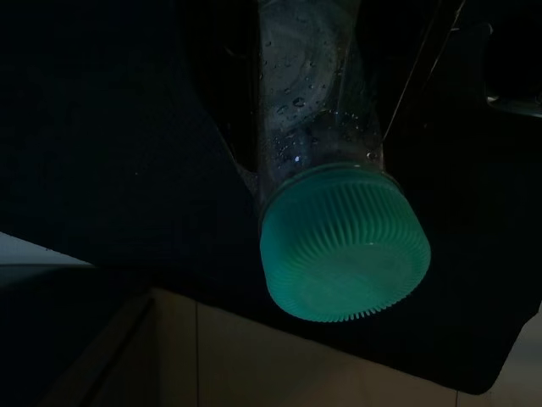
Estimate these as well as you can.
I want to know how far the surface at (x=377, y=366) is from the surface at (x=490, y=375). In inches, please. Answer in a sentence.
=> A string stretched from the surface at (x=377, y=366) to the surface at (x=490, y=375) would measure 12.2 in.
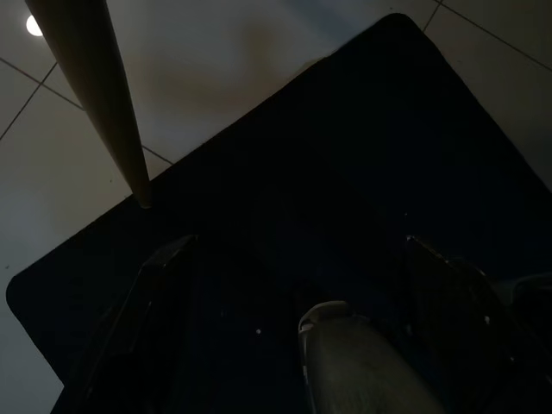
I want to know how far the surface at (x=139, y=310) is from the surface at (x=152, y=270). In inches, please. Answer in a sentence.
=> A string stretched from the surface at (x=139, y=310) to the surface at (x=152, y=270) would measure 0.5 in.
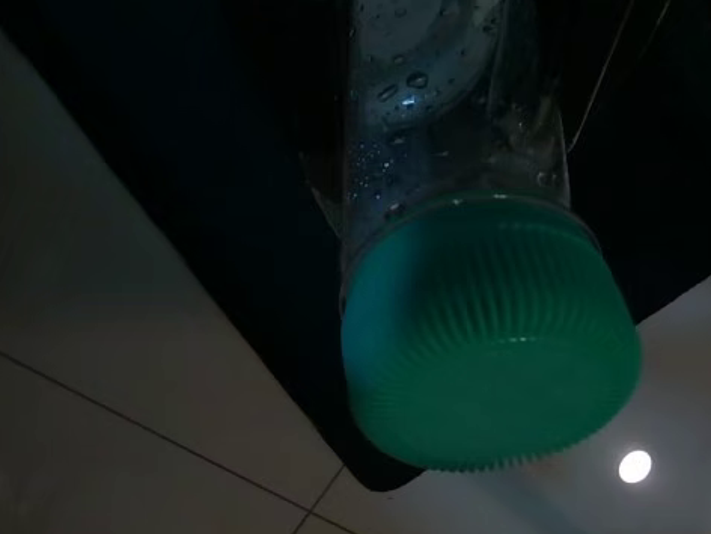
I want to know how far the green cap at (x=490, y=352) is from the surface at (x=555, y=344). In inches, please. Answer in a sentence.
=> A string stretched from the green cap at (x=490, y=352) to the surface at (x=555, y=344) would measure 0.3 in.
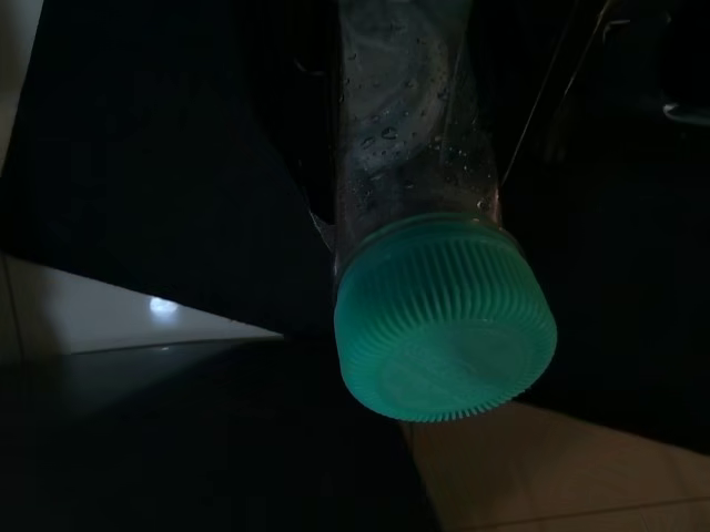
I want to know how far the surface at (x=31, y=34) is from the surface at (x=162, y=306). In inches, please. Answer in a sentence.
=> A string stretched from the surface at (x=31, y=34) to the surface at (x=162, y=306) would measure 15.0 in.
